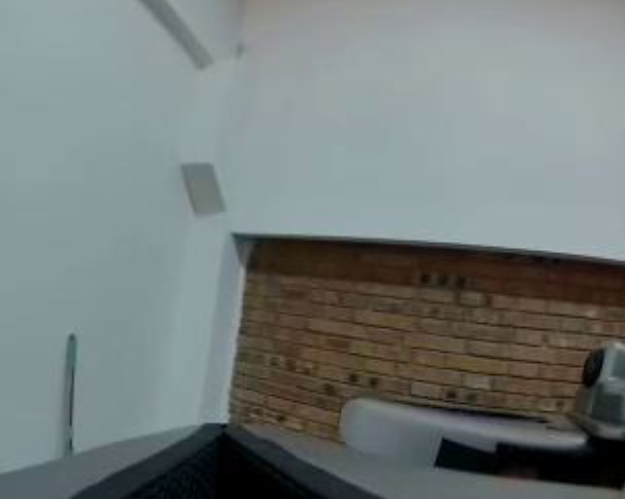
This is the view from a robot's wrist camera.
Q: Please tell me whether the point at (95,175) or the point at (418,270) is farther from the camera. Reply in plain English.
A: In terms of distance to the camera, between the point at (95,175) and the point at (418,270) the larger belongs to the point at (418,270).
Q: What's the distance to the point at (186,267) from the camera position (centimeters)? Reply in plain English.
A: Seen from the camera, the point at (186,267) lies at a depth of 108.7 cm.
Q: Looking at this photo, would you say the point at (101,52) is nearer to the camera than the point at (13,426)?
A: no
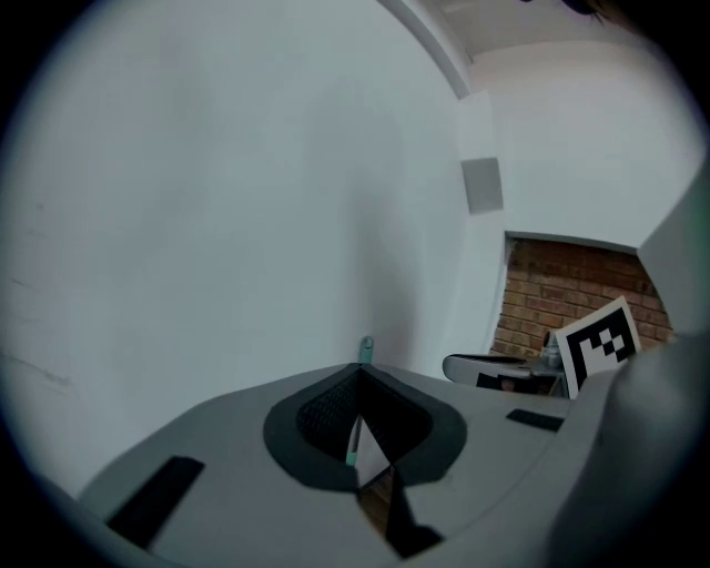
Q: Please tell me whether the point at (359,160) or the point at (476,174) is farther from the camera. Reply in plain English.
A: In terms of distance to the camera, between the point at (359,160) and the point at (476,174) the larger belongs to the point at (476,174).
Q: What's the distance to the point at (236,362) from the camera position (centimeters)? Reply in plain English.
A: Seen from the camera, the point at (236,362) lies at a depth of 16.7 cm.
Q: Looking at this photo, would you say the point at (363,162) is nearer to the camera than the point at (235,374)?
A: no
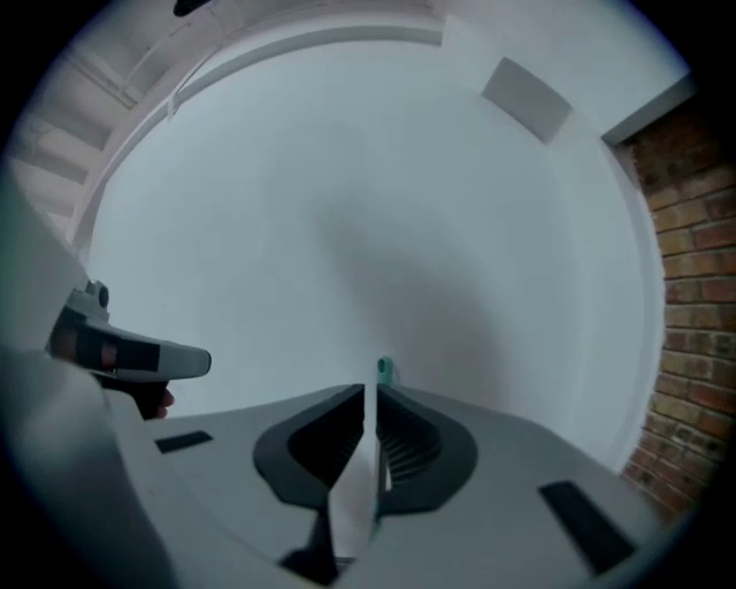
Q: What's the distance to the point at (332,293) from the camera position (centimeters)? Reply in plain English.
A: Seen from the camera, the point at (332,293) lies at a depth of 25.3 cm.
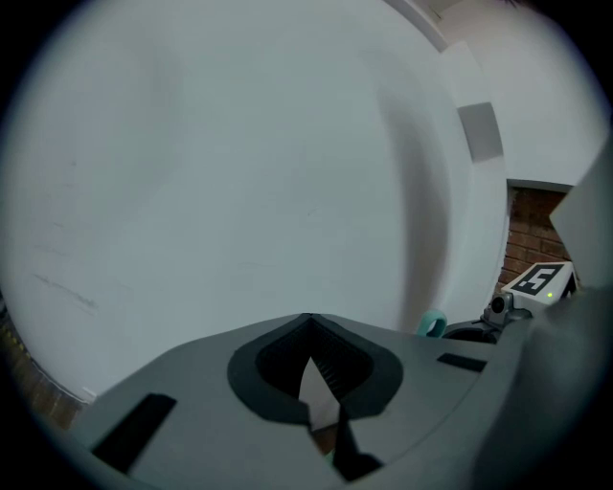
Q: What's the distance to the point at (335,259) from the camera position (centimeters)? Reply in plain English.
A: Seen from the camera, the point at (335,259) lies at a depth of 19.2 cm.
